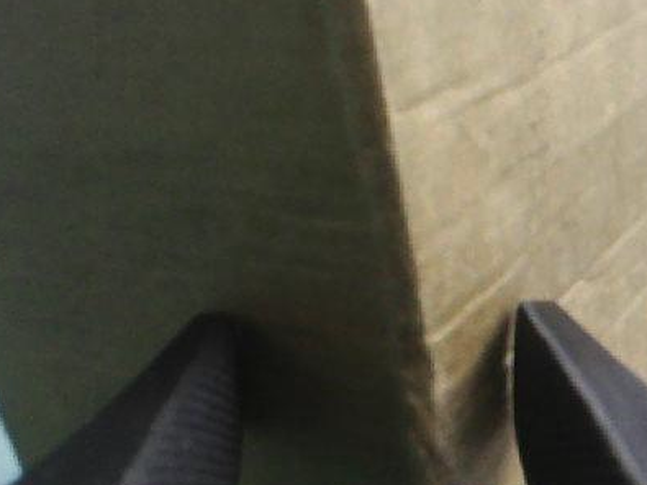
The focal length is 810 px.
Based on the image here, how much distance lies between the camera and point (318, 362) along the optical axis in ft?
0.372

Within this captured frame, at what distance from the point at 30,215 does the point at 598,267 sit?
10.4cm

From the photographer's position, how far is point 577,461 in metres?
0.092

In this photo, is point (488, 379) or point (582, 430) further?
point (488, 379)

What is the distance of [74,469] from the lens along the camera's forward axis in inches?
3.22

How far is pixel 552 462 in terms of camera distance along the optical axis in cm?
10.2

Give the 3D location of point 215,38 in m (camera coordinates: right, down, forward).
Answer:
(-0.013, -0.025, 0.099)

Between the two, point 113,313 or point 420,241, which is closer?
point 420,241

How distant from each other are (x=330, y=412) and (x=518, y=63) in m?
0.057

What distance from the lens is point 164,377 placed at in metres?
0.099

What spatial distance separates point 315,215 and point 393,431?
3.2cm

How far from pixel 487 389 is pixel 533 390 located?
14 mm

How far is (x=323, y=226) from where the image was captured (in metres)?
0.102

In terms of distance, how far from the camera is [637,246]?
0.172 m

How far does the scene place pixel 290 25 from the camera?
92mm

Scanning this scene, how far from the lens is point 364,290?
103 millimetres

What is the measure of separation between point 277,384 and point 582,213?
0.063 metres

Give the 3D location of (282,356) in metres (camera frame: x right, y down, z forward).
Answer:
(-0.006, 0.016, 0.117)

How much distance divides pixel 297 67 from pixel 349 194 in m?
0.016

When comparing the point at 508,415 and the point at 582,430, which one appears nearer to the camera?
the point at 582,430

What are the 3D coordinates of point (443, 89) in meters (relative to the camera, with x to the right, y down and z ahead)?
(0.015, -0.019, 0.101)
